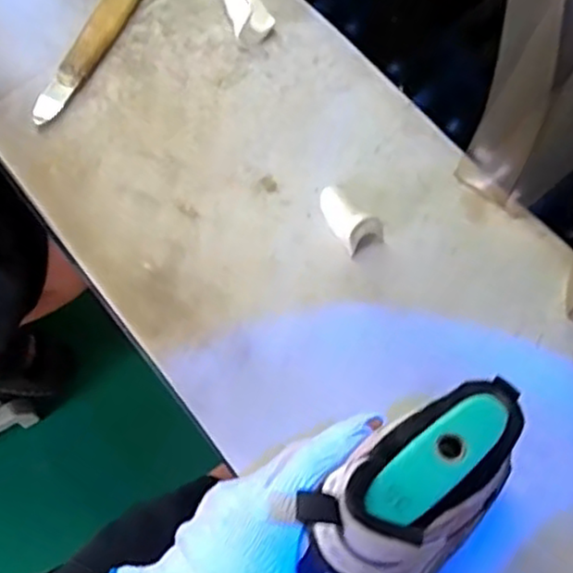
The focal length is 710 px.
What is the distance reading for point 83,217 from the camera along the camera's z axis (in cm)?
56.1

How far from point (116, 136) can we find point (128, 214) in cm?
7.7

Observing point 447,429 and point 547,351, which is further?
point 547,351

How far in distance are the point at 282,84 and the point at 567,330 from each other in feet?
0.986

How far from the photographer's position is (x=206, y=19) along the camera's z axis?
64.0 cm

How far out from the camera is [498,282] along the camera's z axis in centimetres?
54.6

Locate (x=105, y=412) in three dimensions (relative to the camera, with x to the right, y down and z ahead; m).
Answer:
(-0.327, 0.227, 1.249)

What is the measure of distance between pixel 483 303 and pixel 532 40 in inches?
7.11

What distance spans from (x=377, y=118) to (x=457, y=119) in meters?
0.100

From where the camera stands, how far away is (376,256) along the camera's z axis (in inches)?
21.69

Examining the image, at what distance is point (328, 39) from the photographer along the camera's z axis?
0.635 m

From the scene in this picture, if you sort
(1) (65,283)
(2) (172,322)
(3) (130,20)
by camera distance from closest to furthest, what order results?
(2) (172,322) < (3) (130,20) < (1) (65,283)

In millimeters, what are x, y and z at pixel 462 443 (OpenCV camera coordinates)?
(87, 79, 361)

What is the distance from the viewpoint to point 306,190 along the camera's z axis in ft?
1.870

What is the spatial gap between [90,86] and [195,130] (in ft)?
0.330

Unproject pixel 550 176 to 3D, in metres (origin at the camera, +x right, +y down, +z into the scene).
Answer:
(0.189, -0.079, 0.539)

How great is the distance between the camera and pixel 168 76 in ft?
2.017

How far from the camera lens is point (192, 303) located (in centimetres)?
53.0

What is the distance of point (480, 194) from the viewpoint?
57.7cm

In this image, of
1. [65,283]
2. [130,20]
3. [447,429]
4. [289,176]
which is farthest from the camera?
[65,283]

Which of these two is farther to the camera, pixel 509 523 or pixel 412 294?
pixel 412 294

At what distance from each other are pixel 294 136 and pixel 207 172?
78mm

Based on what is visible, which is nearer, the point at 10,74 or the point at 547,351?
the point at 547,351
